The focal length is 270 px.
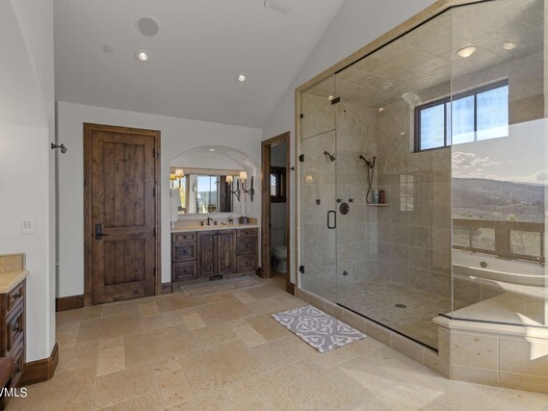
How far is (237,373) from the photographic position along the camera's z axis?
2.21 meters

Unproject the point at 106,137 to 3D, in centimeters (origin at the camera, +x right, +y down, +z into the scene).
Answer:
(-229, -93, 365)

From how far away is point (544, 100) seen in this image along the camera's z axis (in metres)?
2.15

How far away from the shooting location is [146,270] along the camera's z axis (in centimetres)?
391

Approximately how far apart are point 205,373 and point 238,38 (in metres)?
3.47

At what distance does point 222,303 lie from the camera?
12.1 feet

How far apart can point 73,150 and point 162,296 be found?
2.31m

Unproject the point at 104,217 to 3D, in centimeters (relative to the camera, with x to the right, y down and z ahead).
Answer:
(-231, 16, 363)

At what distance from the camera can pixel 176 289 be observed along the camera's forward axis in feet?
13.9

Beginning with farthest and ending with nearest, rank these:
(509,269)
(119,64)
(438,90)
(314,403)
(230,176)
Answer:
(230,176)
(438,90)
(119,64)
(509,269)
(314,403)

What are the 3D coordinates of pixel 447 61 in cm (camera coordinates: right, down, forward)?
(195, -163, 314)

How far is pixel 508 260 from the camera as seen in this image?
8.62ft

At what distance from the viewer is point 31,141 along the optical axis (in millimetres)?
2086

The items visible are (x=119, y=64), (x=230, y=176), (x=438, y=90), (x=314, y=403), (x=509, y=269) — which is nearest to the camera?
(x=314, y=403)

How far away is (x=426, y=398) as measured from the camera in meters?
1.96

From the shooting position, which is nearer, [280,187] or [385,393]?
[385,393]

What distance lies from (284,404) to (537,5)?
11.6 ft

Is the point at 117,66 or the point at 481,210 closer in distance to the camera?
the point at 481,210

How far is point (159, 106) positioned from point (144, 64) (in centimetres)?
68

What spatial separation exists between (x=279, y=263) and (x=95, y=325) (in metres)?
3.09

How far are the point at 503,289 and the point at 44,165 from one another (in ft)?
13.5

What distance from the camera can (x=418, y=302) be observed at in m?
3.58

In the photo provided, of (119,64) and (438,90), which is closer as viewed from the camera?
(119,64)
